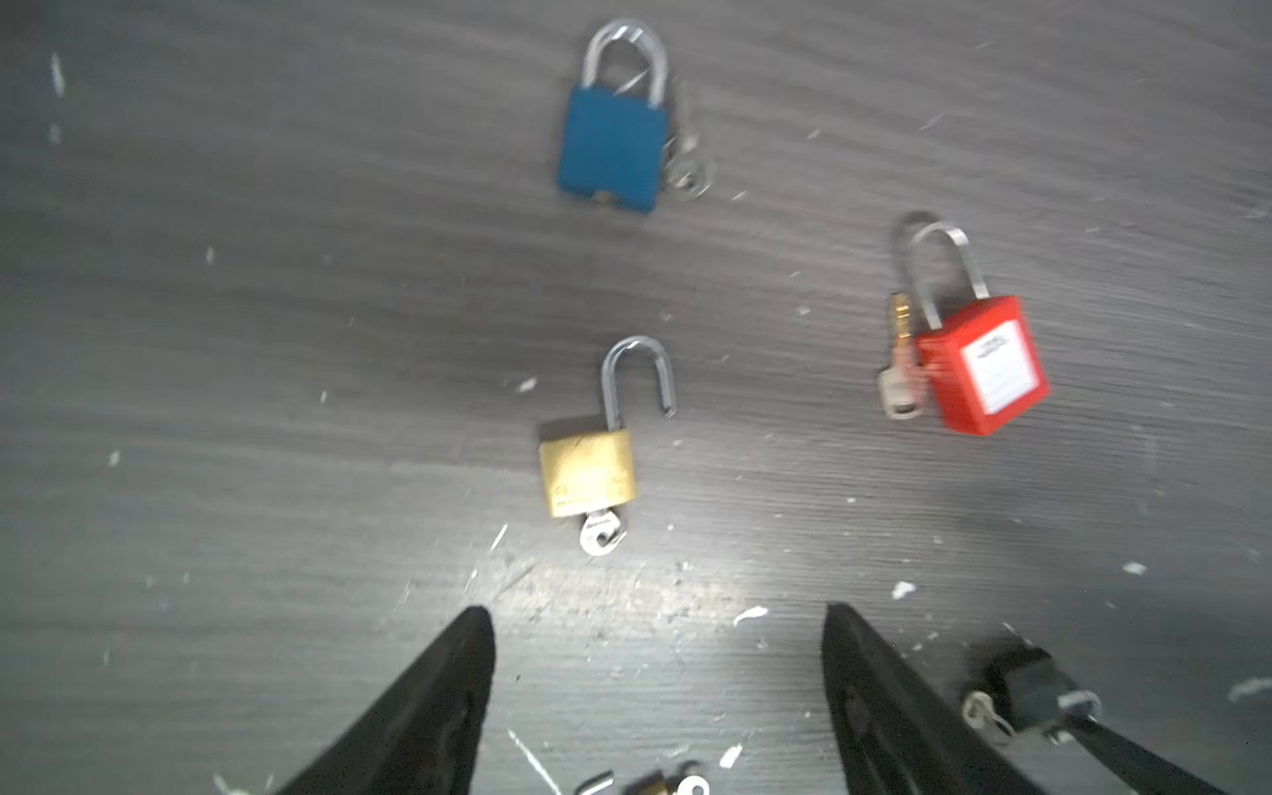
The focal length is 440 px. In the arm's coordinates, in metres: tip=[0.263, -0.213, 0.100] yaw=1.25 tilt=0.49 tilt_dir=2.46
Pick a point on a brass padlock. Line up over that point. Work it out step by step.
Brass padlock: pixel (589, 473)
Where the gripper would land: (607, 510)
Error right in the image ≈ -0.008 m
Error up in the image ≈ 0.016 m
Image right, in the arm's axes = (cos(yaw), sin(yaw)) = (cos(1.25), sin(1.25)) = (0.315, 0.949)
Image up, in the arm's axes = (-sin(yaw), cos(yaw)) = (-0.949, 0.315)
Move = error right · image right + error up · image up = -0.008 · (0.315, 0.949) + 0.016 · (-0.949, 0.315) = (-0.018, -0.003) m
Target = tip + move = (0.263, -0.213) + (-0.018, -0.003) = (0.245, -0.216) m
Length of the move = √((-0.018)² + (-0.003)²) = 0.018 m
Already lined up (within 0.02 m)? 0.018 < 0.02, so yes
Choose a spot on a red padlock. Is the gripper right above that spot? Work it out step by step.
Red padlock: pixel (978, 352)
Where the gripper would land: (607, 510)
Error right in the image ≈ 0.154 m
Error up in the image ≈ 0.060 m
Image right, in the arm's axes = (cos(yaw), sin(yaw)) = (cos(1.25), sin(1.25)) = (0.315, 0.949)
Image up, in the arm's axes = (-sin(yaw), cos(yaw)) = (-0.949, 0.315)
Move = error right · image right + error up · image up = 0.154 · (0.315, 0.949) + 0.060 · (-0.949, 0.315) = (-0.008, 0.165) m
Target = tip + move = (0.263, -0.213) + (-0.008, 0.165) = (0.255, -0.048) m
Length of the move = √((-0.008)² + 0.165²) = 0.165 m
Lined up (within 0.02 m)? 0.165 ≥ 0.02, so no
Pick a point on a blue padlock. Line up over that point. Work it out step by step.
Blue padlock: pixel (616, 125)
Where the gripper would land: (607, 510)
Error right in the image ≈ 0.003 m
Error up in the image ≈ 0.138 m
Image right, in the arm's axes = (cos(yaw), sin(yaw)) = (cos(1.25), sin(1.25)) = (0.315, 0.949)
Image up, in the arm's axes = (-sin(yaw), cos(yaw)) = (-0.949, 0.315)
Move = error right · image right + error up · image up = 0.003 · (0.315, 0.949) + 0.138 · (-0.949, 0.315) = (-0.130, 0.046) m
Target = tip + move = (0.263, -0.213) + (-0.130, 0.046) = (0.133, -0.167) m
Length of the move = √((-0.130)² + 0.046²) = 0.138 m
Already lined up (within 0.02 m)? 0.138 ≥ 0.02, so no
